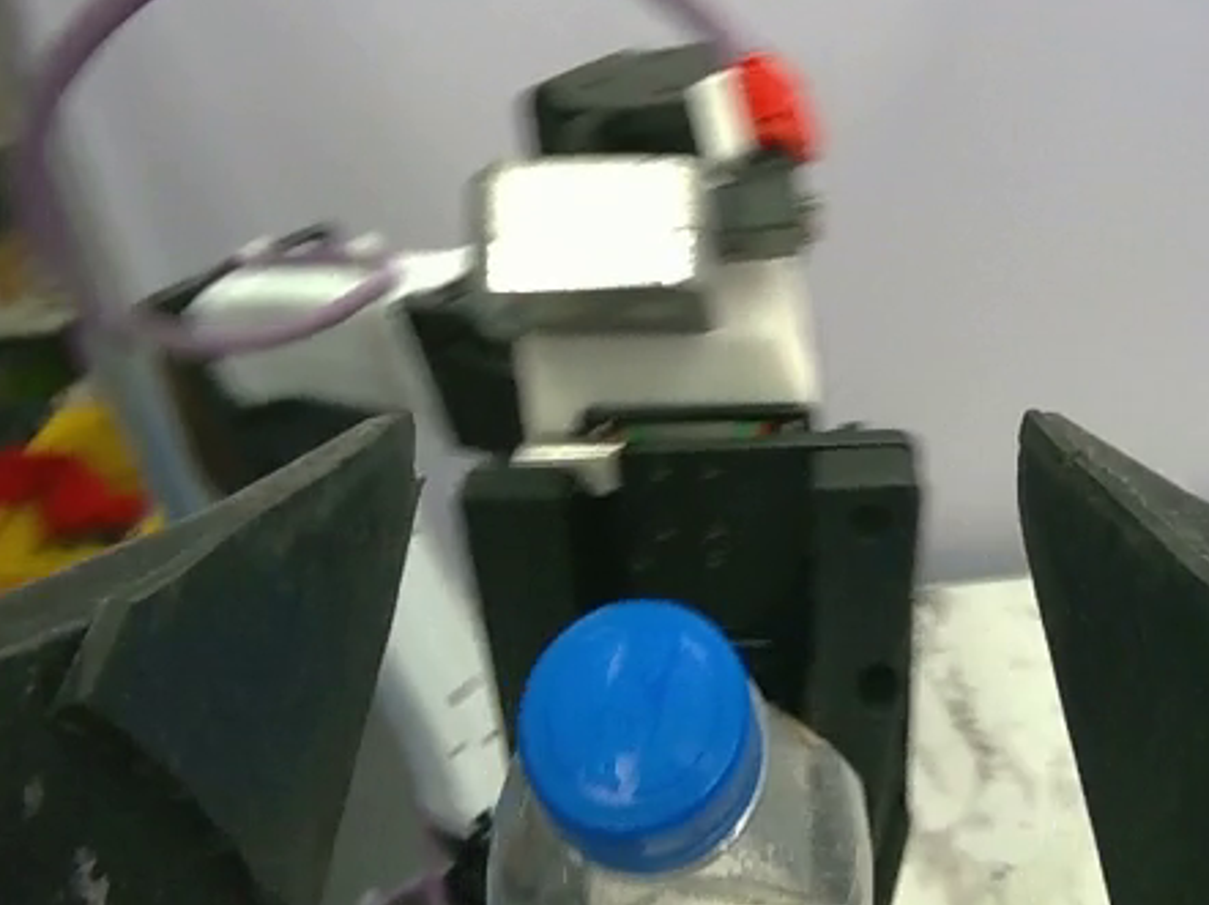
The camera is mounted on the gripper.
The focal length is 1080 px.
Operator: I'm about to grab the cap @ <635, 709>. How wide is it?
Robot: 2.9 centimeters, roughly.
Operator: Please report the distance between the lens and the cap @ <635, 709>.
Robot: I'd say 12.9 centimeters.
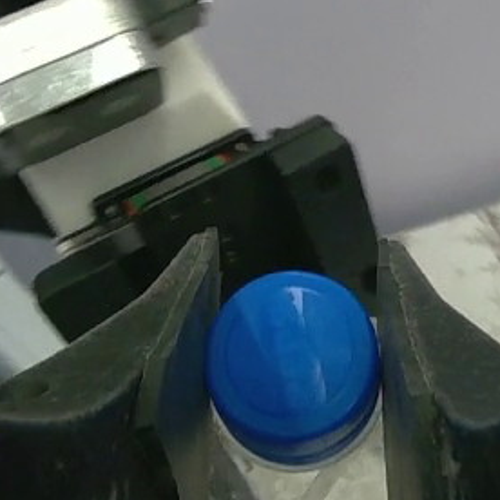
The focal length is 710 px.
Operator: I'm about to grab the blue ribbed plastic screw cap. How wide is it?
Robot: 2.0 centimeters, roughly.
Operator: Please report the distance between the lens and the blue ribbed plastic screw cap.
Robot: I'd say 10.6 centimeters.
